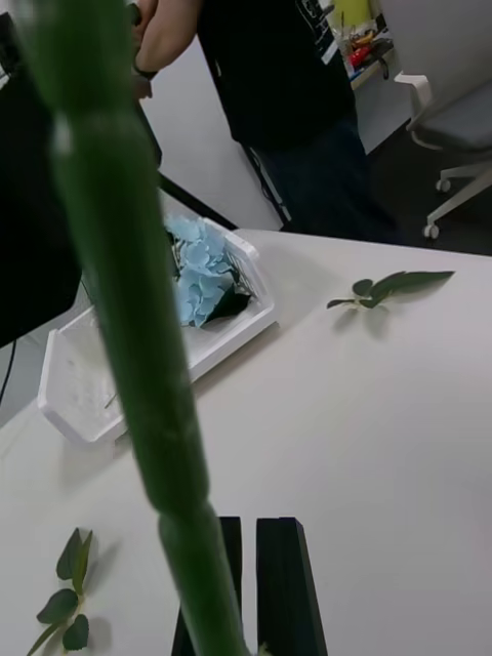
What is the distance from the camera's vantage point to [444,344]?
1.385 feet

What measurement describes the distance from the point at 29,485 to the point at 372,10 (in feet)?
8.621

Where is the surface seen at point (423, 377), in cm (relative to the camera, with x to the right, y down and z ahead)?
(18.5, 4.9, 40.6)

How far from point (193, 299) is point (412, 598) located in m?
0.469

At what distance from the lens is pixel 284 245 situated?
2.573 ft

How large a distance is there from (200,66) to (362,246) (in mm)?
1893

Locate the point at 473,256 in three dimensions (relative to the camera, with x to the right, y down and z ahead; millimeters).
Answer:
(288, -90, 497)

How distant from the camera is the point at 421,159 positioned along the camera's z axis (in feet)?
7.677

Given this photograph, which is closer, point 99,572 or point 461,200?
point 99,572

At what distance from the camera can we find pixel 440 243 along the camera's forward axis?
67.07 inches

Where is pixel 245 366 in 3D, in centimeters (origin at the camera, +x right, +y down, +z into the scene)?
(0.6, 5.2, 56.8)

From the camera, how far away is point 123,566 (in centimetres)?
42.5

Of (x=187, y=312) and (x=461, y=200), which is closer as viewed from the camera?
(x=187, y=312)

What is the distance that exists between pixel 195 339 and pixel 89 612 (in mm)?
390

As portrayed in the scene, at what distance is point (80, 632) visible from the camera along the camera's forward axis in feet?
1.218

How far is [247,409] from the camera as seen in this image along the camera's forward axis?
50.3 centimetres

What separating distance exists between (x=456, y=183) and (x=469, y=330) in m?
1.876

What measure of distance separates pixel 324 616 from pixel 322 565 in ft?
0.116

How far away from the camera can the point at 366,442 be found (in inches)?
15.20

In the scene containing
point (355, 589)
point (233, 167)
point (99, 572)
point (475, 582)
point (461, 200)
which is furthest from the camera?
point (233, 167)

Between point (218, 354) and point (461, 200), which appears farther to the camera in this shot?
point (461, 200)

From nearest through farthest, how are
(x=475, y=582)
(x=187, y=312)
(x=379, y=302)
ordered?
1. (x=475, y=582)
2. (x=379, y=302)
3. (x=187, y=312)

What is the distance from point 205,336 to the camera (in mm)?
662
